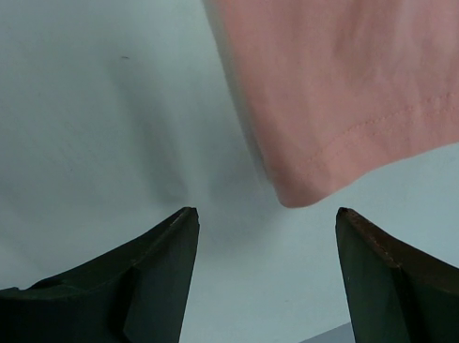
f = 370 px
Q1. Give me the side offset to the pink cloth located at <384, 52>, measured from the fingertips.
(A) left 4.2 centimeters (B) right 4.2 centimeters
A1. (B)

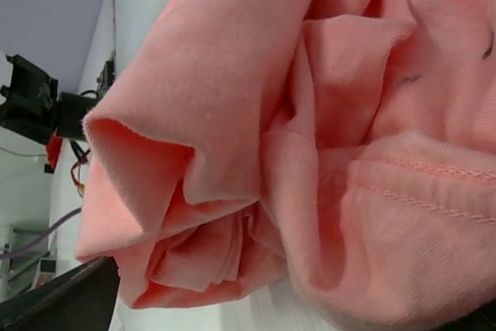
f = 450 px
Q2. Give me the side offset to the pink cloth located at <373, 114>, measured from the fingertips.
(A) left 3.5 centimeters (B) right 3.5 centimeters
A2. (B)

